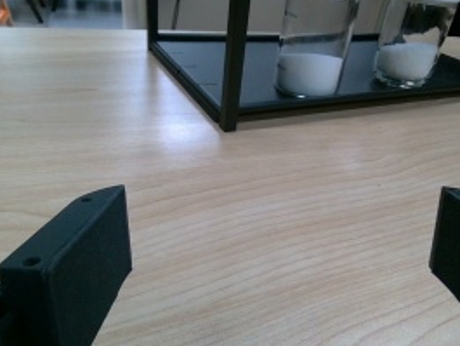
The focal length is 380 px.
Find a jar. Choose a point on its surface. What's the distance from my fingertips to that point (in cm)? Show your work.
Where the fingertips would meet: at (278, 207), depth ≈ 11.4 cm
Jar: at (322, 4), depth ≈ 27.9 cm
Ahead = object depth − fingertip depth = 27.9 − 11.4 = 16.5 cm
Right of the fingertips ≈ 4.7 cm
Down from the fingertips ≈ -14.0 cm
Distance = √(ahead² + right² + down²) = √(16.5² + 4.7² + (-14.0)²) = 22.1 cm
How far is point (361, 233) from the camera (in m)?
0.203
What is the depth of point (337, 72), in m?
0.318
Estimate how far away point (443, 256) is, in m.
0.094
